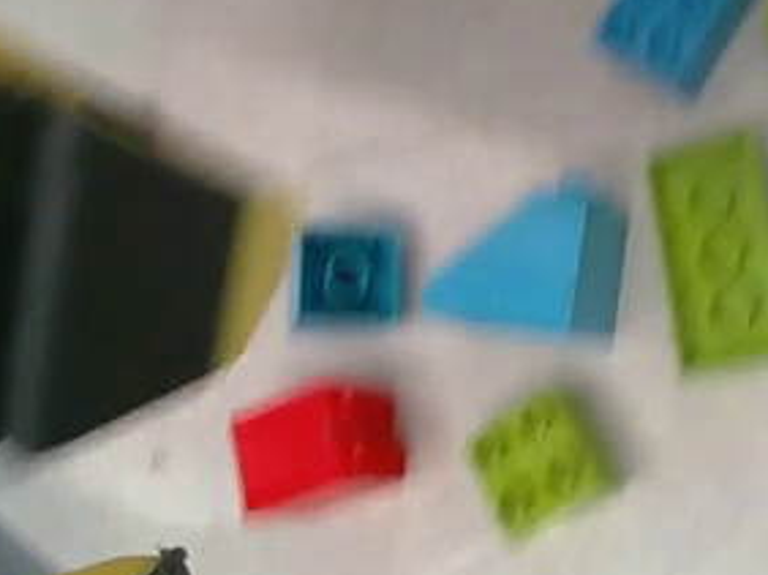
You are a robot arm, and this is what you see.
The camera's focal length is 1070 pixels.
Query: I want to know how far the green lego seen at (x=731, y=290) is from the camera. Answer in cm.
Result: 28.7
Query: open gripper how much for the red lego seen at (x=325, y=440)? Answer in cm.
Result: 3.2
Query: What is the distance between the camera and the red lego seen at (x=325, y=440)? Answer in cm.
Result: 31.0
